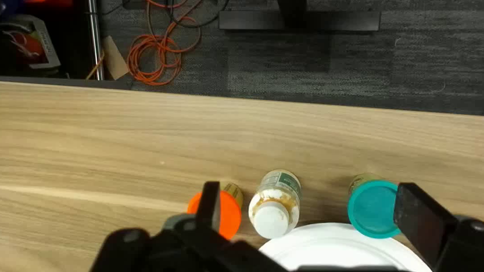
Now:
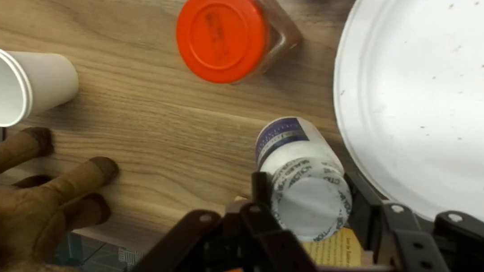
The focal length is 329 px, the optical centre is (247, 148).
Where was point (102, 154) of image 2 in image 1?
out of view
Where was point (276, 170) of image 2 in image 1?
out of view
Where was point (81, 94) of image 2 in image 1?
out of view
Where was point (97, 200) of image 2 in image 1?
out of view
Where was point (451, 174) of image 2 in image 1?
out of view
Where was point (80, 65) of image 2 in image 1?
out of view
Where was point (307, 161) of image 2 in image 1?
out of view
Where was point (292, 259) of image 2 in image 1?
on the gripper
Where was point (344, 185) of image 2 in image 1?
moved
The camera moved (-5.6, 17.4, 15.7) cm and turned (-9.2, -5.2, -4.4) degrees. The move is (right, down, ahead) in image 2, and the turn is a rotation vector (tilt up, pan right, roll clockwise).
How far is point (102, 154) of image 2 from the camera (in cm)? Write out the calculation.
Same point in image 1: out of view, so can't triangulate
Depth: about 32.8 cm
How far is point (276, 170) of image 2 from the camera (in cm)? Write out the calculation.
Same point in image 1: out of view, so can't triangulate
Depth: about 15.7 cm
